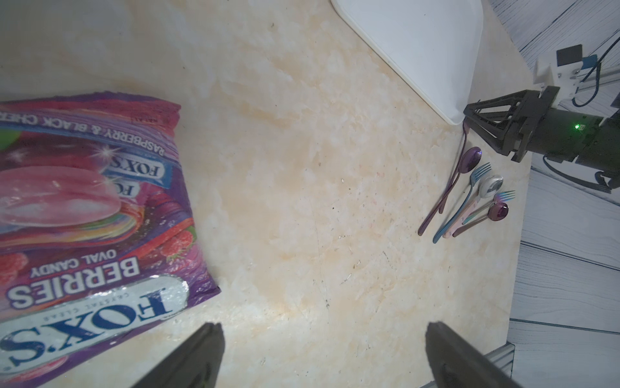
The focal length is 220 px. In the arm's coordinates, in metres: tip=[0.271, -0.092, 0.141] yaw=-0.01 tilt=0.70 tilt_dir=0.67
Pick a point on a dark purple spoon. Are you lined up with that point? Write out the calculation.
Dark purple spoon: pixel (470, 159)
Spot straight below the gripper: (239, 255)
Error right in the picture ≈ 0.413 m
Error up in the picture ≈ 0.113 m
Picture right, in the arm's axes = (cos(yaw), sin(yaw)) = (cos(-0.01), sin(-0.01)) = (1.000, -0.010)
Picture up, in the arm's axes = (-sin(yaw), cos(yaw)) = (0.010, 1.000)
Move = error right × picture right + error up × picture up = 0.413 × (1.000, -0.010) + 0.113 × (0.010, 1.000) = (0.414, 0.109) m
Target = tip + move = (0.271, -0.092) + (0.414, 0.109) = (0.685, 0.017) m
Distance to move = √(0.414² + 0.109²) = 0.428 m
Lined up (within 0.02 m)? 0.428 ≥ 0.02, so no
